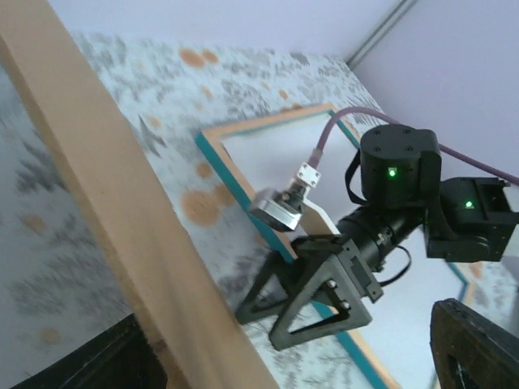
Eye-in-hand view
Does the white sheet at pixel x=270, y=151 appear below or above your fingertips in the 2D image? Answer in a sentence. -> The white sheet at pixel x=270, y=151 appears above the fingertips in the 2D image.
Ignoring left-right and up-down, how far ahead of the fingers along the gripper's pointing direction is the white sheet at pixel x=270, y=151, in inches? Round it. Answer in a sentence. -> Only counting the approach direction, the white sheet at pixel x=270, y=151 is forward of the fingertip plane by 17 inches.
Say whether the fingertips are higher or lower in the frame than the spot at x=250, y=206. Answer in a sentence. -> In the frame, the fingertips appear lower than the spot at x=250, y=206.
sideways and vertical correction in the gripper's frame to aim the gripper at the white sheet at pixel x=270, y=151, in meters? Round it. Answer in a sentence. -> In gripper coordinates, pointing the fingers straight at the white sheet at pixel x=270, y=151 calls for a shift of 0.04 meters to the left and 0.09 meters down.
